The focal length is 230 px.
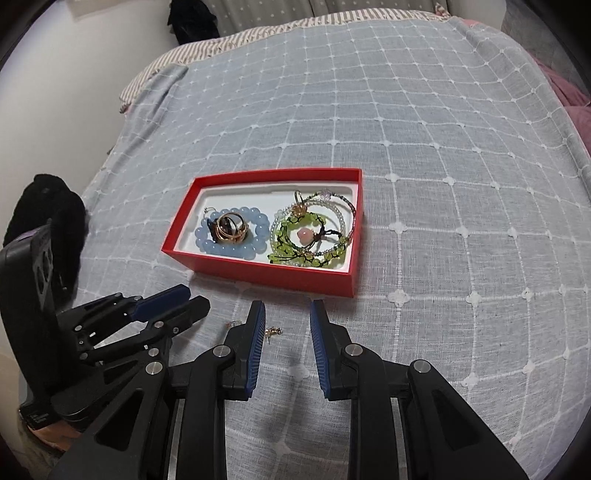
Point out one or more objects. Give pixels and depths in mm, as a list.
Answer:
- earring (274, 331): 186 mm
- white grid (443, 185): 208 mm

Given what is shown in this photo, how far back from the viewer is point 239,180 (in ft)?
0.73

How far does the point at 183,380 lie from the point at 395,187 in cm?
25.3

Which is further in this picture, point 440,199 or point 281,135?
point 281,135

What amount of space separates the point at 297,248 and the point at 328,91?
40.8 cm

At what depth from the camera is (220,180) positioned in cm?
22.9

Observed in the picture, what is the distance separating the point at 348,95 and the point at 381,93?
0.07 metres

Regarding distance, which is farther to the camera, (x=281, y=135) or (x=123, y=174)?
(x=123, y=174)

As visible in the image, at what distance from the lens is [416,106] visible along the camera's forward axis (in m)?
0.30

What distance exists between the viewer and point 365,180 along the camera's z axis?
0.790 feet

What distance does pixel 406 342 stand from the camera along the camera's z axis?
14.7 cm

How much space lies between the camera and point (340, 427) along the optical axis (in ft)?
0.42

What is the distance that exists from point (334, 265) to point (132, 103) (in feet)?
3.47

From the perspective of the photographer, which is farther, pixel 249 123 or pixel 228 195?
pixel 249 123

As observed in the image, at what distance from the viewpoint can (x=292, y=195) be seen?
0.665ft

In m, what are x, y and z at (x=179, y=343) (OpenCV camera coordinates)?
(-0.113, 0.099, 0.202)

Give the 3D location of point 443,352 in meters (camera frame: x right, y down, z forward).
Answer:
(0.121, 0.080, 0.132)

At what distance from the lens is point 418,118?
28.2 centimetres
